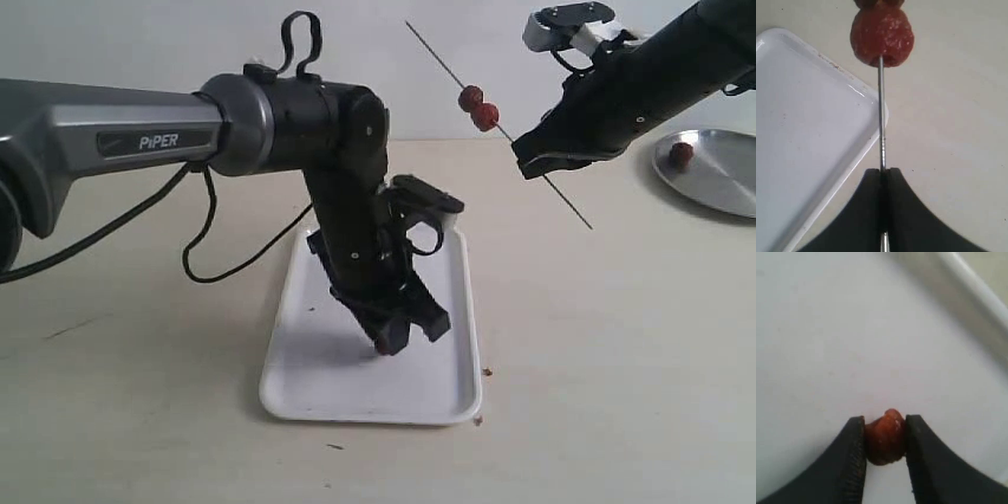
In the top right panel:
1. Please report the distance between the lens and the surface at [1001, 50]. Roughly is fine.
28 cm
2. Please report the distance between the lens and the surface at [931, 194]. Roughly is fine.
25 cm
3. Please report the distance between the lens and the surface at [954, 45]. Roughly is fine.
29 cm
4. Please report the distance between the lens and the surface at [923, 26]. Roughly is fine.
30 cm
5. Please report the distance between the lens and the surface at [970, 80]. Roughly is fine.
28 cm
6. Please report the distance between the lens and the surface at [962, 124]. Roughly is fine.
26 cm
